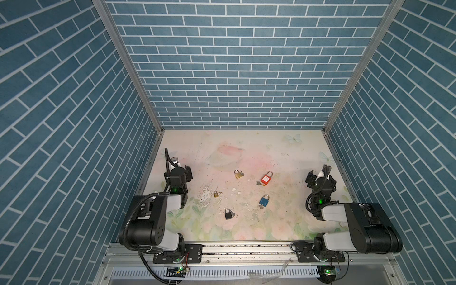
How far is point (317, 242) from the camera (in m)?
0.68
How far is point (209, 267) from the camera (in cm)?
72.5
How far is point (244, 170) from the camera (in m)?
1.03
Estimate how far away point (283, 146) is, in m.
1.15
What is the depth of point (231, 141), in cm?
117.1
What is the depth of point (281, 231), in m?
0.82
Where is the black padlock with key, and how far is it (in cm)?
(229, 214), 85.5 cm
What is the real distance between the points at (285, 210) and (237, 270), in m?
0.35
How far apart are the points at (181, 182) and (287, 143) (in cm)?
73.3
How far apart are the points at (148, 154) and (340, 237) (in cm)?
109.6
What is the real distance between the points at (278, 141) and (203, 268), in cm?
81.6
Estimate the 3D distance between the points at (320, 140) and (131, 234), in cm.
116.3
